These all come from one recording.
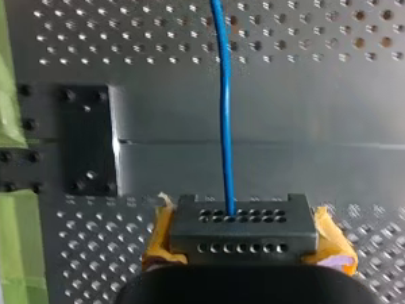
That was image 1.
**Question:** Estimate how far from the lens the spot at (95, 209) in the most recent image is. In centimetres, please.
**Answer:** Around 39.2cm

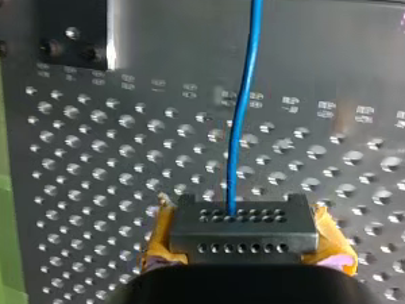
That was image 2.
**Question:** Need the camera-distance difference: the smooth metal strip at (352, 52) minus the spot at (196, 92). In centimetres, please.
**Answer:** Around -3.6cm

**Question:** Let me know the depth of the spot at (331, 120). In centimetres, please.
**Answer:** Around 21.8cm

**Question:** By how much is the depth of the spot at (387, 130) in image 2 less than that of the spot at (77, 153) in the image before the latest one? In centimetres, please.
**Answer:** 17.3cm

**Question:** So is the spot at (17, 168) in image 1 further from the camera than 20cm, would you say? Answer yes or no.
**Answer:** Yes

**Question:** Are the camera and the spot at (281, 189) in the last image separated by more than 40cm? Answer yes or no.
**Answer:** No

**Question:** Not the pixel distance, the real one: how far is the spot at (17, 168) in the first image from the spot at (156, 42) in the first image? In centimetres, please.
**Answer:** Around 18.2cm

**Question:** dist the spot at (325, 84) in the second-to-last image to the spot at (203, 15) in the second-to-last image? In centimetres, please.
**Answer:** Around 11.5cm

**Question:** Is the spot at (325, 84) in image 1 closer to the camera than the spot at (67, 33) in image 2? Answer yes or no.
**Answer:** No

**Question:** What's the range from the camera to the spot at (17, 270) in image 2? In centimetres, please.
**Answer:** Around 33.9cm

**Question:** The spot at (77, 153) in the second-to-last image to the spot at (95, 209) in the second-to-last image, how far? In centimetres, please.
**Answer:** Around 5.6cm

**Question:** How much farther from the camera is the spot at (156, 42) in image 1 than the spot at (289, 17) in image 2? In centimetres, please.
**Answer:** 14.1cm

